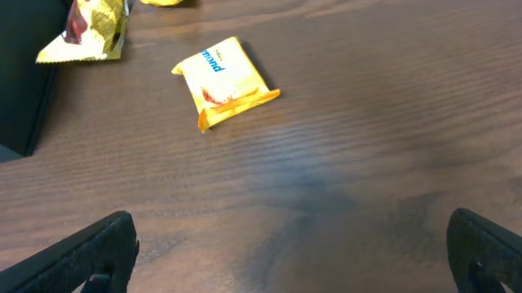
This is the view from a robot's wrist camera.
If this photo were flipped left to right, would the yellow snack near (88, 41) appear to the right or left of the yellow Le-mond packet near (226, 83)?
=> right
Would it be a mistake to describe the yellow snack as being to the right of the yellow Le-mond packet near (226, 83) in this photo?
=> yes
